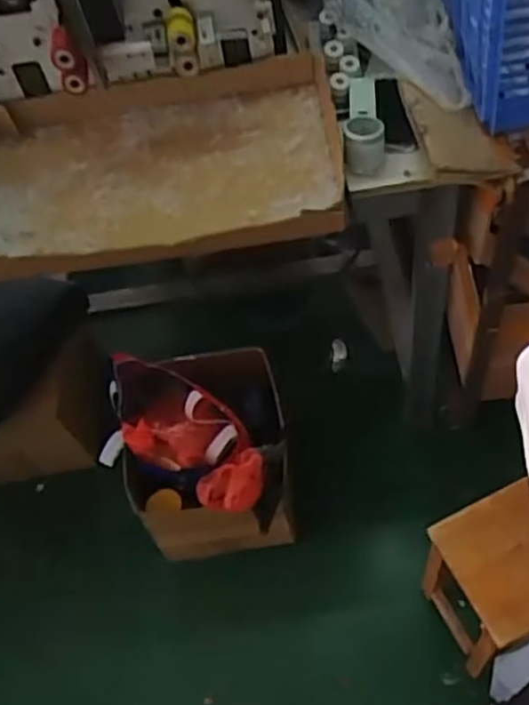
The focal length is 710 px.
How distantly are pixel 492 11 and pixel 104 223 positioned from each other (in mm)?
548

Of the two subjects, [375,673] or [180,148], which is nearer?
[180,148]

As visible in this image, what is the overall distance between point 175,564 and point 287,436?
0.34 meters

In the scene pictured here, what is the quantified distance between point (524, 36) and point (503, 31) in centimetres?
2.8

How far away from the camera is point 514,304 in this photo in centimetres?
114.0

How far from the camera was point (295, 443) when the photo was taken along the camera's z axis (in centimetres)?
144.5

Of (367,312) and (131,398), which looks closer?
(131,398)

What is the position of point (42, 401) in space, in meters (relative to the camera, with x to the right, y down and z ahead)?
(-0.419, 0.101, 1.395)

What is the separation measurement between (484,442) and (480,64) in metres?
0.75

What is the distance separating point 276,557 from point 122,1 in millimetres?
941

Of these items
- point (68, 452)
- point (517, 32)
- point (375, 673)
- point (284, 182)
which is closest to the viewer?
point (517, 32)

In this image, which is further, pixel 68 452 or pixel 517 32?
pixel 68 452

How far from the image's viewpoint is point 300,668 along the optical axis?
1.24m

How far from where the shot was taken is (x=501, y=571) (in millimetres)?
968

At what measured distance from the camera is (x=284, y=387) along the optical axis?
1.46m

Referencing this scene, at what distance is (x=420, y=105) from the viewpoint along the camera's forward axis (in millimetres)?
966

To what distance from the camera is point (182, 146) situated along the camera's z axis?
1047mm

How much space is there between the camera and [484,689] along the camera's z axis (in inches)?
45.40

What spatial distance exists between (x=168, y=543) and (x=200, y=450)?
22.1cm

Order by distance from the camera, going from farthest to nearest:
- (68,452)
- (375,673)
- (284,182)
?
(68,452), (375,673), (284,182)

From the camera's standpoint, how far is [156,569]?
129.5 cm

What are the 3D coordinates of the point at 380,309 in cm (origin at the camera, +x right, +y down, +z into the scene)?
(26.3, -9.0, 158.8)

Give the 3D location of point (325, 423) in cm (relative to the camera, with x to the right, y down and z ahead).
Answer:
(13.1, 15.3, 146.1)
